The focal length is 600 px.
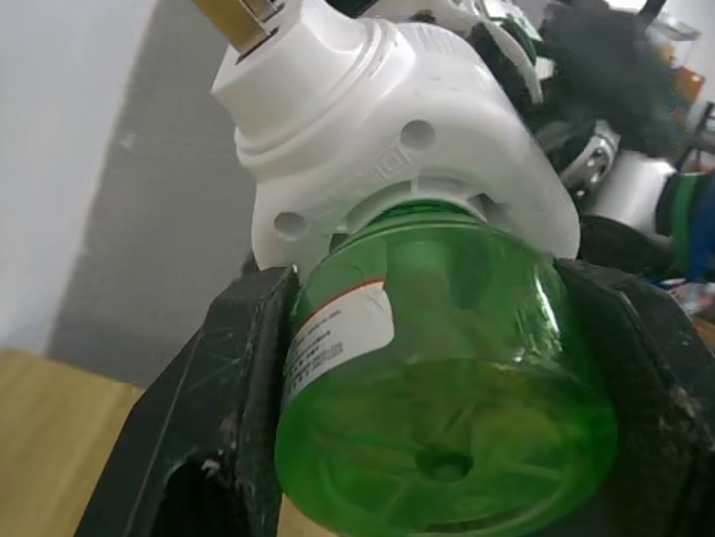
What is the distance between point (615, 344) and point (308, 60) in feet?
0.208

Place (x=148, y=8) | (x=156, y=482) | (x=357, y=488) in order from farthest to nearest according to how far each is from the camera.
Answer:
(x=148, y=8), (x=357, y=488), (x=156, y=482)

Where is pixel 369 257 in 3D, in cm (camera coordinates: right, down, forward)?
(0.2, -0.2, 8.5)

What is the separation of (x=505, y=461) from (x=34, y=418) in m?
0.466

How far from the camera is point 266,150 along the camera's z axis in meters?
0.104

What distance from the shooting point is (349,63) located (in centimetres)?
10.0

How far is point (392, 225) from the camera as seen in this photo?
9.1 centimetres

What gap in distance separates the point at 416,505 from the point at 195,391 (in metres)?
0.035

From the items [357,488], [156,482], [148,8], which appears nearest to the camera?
[156,482]

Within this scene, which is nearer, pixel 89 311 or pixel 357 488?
pixel 357 488

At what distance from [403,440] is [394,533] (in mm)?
20

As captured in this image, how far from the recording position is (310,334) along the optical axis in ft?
0.262

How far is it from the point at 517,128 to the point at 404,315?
0.165ft

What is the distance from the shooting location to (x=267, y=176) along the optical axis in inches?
4.21

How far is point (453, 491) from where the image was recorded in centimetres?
8.1

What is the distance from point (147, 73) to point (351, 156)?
548 millimetres

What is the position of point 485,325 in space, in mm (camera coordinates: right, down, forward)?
(15, 7, 73)

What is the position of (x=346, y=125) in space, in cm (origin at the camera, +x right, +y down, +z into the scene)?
(-0.2, -2.3, 9.8)

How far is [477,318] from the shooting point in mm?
74

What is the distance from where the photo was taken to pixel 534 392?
7.0 centimetres

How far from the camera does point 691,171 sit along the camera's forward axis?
0.298 m

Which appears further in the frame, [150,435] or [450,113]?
[450,113]
